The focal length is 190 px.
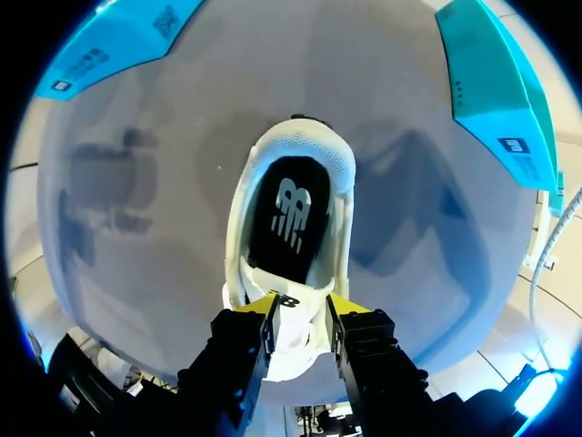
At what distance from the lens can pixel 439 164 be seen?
20.1cm

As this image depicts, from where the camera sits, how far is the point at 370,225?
0.21 metres

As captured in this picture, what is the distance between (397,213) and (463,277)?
0.23 meters

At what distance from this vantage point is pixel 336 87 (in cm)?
16.6

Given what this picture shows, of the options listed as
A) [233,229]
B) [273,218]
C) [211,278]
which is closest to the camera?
[233,229]

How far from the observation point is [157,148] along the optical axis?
15.6 centimetres

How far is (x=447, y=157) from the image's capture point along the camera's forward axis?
0.656ft

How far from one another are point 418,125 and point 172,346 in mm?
502

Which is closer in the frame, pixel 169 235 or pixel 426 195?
pixel 169 235

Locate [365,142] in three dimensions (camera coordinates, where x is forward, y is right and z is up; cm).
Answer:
(18.4, 6.5, 8.7)

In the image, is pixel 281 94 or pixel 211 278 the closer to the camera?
pixel 281 94

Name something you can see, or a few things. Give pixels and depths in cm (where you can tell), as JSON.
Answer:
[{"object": "white tongue", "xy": [296, 319]}, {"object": "black insole", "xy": [291, 214], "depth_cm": 15.4}]

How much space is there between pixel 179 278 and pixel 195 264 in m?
0.04

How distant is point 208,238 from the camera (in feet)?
0.62

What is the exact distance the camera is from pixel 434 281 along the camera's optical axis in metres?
0.25

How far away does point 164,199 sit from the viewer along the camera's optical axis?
6.75 inches

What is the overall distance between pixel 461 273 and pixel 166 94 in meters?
0.53

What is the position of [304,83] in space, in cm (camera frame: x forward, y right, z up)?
(16.1, 0.0, 14.7)
